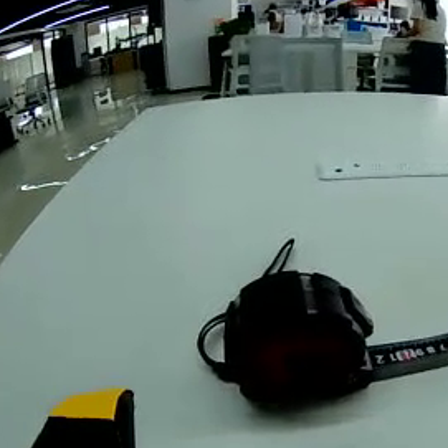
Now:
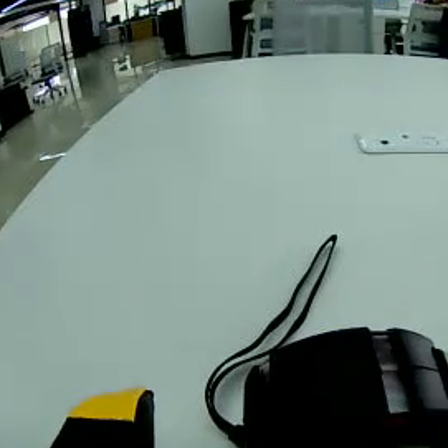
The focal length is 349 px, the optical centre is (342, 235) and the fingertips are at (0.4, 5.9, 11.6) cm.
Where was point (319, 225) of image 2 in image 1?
[280, 234]
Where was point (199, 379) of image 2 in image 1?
[191, 335]
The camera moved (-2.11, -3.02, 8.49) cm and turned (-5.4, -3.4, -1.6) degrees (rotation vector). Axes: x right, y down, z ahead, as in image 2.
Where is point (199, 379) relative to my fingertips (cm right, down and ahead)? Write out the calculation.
Same point in image 1: (191, 335)
Lens distortion: too large to triangulate
Depth by eye ~ 17.4 cm
Right of the camera ~ -8.1 cm
Down from the camera ~ 8.2 cm
Offset = (right, down, depth) - fingertips = (-8.1, 8.2, 17.4) - (0.4, 5.9, 11.6) = (-8.5, 2.3, 5.8) cm
Is that point where the fingertips would close? no
